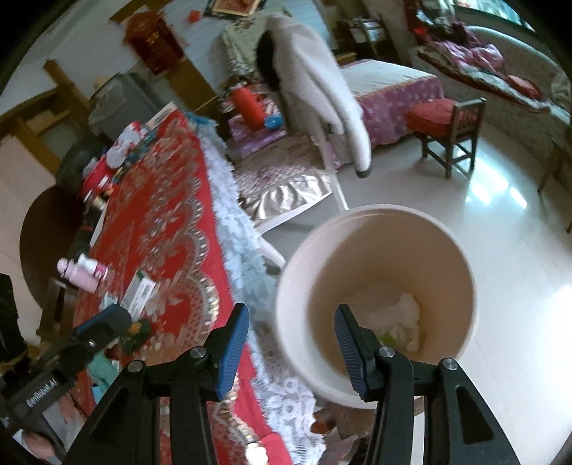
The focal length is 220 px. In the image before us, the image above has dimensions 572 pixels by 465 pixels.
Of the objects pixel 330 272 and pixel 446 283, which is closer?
pixel 446 283

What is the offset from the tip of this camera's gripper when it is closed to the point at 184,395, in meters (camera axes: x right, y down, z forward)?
(-0.034, 0.009, -0.074)

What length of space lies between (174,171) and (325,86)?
50.8cm

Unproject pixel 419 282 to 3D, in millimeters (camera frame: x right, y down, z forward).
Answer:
(251, 53, 368)

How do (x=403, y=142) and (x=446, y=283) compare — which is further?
(x=403, y=142)

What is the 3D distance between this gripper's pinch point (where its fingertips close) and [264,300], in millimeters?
285

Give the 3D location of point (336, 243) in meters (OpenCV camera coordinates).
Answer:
(0.078, -0.018, 0.345)

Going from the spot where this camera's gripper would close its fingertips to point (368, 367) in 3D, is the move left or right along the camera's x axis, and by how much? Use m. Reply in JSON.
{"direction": "right", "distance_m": 0.029}

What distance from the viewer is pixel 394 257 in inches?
14.48

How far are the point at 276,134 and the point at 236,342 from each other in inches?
47.02

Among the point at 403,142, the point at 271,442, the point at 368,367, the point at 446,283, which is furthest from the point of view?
the point at 403,142

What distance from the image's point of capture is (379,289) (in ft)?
1.509

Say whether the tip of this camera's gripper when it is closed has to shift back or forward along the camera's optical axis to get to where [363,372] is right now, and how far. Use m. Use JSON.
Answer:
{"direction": "back", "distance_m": 0.058}

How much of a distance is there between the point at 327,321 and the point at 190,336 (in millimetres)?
276

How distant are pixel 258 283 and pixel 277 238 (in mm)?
871

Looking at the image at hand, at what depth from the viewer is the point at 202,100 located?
6.715 ft

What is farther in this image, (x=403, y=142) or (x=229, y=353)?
(x=403, y=142)

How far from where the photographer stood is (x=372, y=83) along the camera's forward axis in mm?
1041

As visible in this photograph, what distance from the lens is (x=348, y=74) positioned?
124.5cm

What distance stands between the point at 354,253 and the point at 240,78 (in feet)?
8.356

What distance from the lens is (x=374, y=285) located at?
464 millimetres

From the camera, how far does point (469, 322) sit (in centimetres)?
17.3

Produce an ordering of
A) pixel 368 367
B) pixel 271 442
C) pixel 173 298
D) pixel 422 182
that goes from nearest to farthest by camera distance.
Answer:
pixel 368 367 → pixel 271 442 → pixel 173 298 → pixel 422 182

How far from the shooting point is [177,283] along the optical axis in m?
0.321

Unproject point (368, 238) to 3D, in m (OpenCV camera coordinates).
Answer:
(0.130, -0.027, 0.342)

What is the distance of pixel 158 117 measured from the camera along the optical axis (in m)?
0.666

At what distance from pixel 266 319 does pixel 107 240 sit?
767 mm
